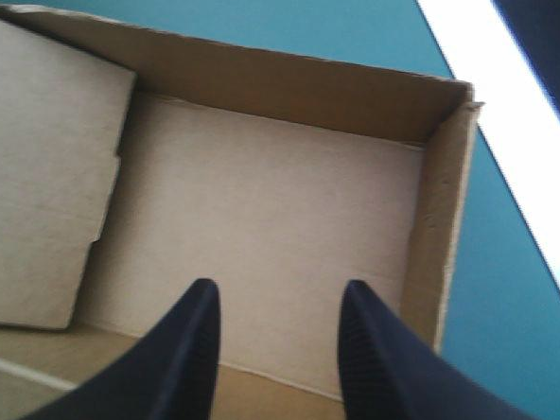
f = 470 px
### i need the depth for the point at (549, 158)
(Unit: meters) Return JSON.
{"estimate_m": 0.31}

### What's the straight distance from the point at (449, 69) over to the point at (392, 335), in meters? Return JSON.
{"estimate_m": 0.28}

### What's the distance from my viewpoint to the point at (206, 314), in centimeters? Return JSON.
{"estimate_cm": 10}

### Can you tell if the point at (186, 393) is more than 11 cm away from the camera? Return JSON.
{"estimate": false}

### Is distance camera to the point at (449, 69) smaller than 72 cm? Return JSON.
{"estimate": true}

